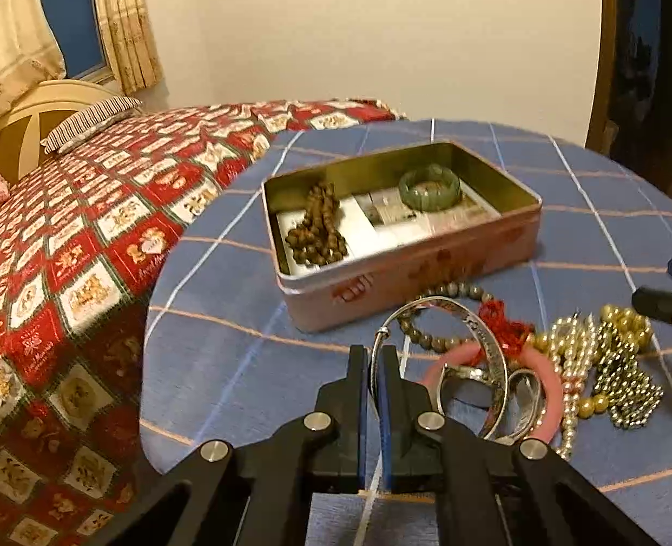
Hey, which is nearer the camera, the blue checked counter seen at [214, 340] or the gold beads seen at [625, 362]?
gold beads

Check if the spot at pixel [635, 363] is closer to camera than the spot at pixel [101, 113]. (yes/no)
Yes

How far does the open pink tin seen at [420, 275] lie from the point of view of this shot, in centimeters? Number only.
21.2

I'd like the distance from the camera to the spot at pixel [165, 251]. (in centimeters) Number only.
35.0

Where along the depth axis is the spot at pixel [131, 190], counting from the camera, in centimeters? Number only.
44.7

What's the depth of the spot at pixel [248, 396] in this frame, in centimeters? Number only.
17.7

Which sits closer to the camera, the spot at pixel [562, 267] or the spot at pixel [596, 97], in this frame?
spot at pixel [562, 267]

